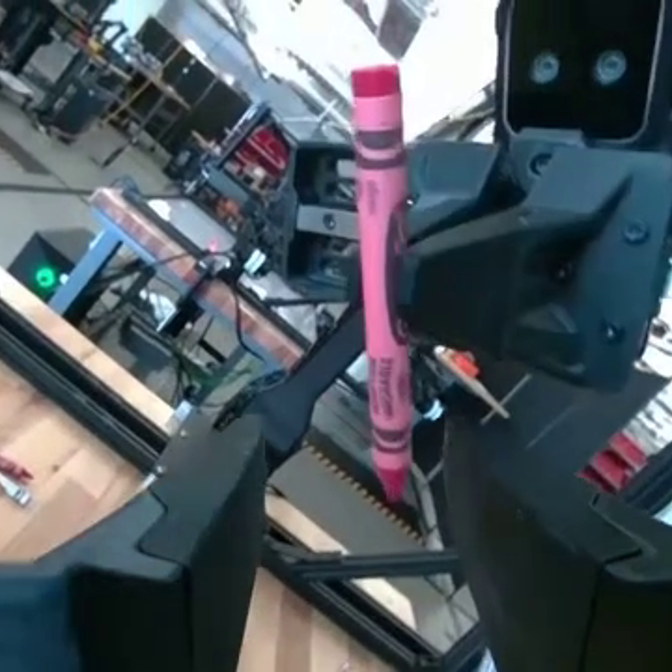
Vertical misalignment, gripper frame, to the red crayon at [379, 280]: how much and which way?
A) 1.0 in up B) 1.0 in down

A

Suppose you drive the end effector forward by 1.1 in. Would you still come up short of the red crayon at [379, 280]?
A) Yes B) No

B

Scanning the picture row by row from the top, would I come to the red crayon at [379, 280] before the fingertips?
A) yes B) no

A

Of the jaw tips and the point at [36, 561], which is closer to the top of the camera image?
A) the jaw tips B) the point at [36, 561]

A

